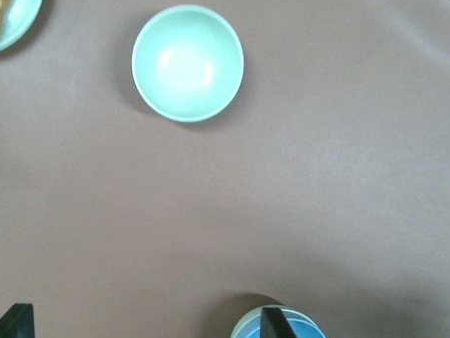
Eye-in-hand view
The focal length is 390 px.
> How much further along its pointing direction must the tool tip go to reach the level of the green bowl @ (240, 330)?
About 336 millimeters.
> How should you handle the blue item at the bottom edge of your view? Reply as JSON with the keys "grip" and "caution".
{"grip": "pinch the rim gently between the two fingers", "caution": "keep it level and avoid knocking the pale green rim around it"}
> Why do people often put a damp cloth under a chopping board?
It stops the board from sliding around while they cut.
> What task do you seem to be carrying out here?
I seem to be picking up and moving or stacking small pieces of tableware on a table.
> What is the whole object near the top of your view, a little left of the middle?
It is a round, mint-green bowl with a shiny inside.
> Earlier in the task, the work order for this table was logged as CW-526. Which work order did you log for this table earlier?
The work order logged for this table was CW-526.
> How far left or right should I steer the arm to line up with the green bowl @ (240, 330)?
Right: 102 millimeters.
